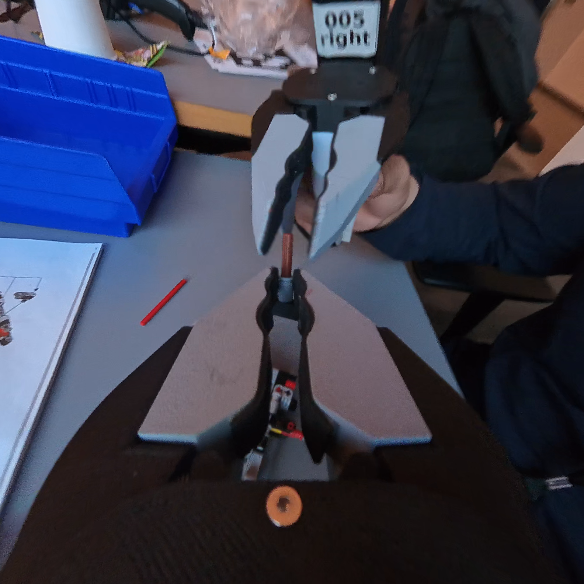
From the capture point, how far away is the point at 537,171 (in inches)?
112.90

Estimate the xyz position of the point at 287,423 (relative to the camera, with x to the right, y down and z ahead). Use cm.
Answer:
(-0.4, 9.7, 21.6)

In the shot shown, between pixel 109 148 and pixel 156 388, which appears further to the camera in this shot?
pixel 109 148

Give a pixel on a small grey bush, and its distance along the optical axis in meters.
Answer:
(285,288), 0.137 meters

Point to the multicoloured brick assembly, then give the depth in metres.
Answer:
[284, 400], 0.226 metres

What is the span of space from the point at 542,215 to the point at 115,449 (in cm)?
41.8

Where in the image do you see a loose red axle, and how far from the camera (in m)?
[163, 301], 0.280 m

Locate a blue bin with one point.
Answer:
(48, 136)

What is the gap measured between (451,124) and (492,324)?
91.2 centimetres

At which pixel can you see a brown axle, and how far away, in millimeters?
(286,251), 137 millimeters

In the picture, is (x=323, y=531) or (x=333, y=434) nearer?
(x=323, y=531)

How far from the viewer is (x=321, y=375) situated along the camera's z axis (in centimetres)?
7.8

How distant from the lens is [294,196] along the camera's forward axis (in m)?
0.19

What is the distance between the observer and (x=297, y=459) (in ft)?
0.73

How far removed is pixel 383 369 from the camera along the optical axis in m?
0.08

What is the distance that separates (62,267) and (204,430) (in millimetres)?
298

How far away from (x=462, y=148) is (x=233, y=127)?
2.807 feet

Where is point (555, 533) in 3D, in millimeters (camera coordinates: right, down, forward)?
(213, 196, 240)

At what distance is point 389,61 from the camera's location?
95.5 centimetres

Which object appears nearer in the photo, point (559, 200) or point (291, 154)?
point (291, 154)

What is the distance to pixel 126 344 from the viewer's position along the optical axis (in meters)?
0.25

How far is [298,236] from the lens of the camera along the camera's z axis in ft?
1.24
